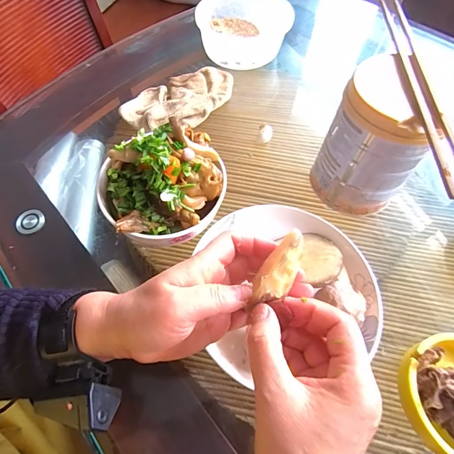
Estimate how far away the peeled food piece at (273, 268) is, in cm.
24.2
